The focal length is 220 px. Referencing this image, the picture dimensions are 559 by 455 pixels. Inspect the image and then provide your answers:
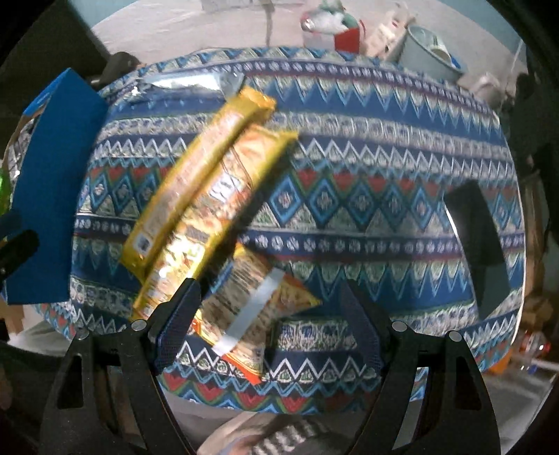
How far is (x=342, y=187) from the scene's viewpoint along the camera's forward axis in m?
0.195

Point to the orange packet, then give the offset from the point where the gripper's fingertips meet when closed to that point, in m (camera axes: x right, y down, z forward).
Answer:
(251,307), offset (-0.013, 0.014, -0.001)

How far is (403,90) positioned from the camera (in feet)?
0.614

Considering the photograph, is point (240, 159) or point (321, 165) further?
point (321, 165)

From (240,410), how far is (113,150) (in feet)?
1.000

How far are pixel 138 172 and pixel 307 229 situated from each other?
7.44 inches

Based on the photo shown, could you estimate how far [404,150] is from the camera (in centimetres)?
19.3

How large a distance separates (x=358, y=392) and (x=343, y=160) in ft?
0.713

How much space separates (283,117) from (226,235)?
0.443 feet

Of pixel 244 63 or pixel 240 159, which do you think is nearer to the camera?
pixel 240 159

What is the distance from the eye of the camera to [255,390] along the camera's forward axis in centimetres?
14.0

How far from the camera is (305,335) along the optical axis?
0.161m

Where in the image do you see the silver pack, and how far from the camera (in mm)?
(189, 82), 191 mm

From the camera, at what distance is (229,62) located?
0.678 feet

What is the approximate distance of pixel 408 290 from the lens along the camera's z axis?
0.548 feet

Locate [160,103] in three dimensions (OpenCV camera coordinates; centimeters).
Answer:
(-13.8, -15.4, 21.4)

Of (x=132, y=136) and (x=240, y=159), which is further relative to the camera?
(x=132, y=136)

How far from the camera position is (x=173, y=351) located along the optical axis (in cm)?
7.2

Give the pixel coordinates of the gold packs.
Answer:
(209, 183)

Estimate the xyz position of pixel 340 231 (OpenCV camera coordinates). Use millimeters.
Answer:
(63, 5, 187)
